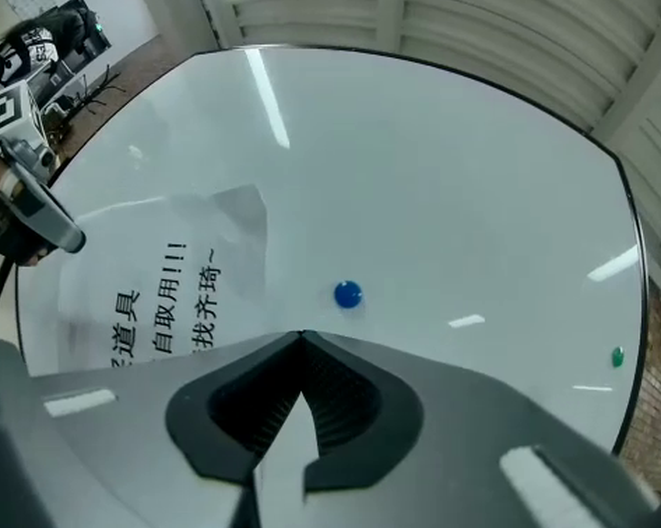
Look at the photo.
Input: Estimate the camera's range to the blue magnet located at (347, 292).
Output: 148 millimetres
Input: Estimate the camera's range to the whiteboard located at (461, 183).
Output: 169 millimetres
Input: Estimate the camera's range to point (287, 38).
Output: 1181 millimetres
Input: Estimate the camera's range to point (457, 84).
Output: 228 millimetres
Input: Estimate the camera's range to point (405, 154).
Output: 184 millimetres
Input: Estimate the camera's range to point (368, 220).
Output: 164 millimetres
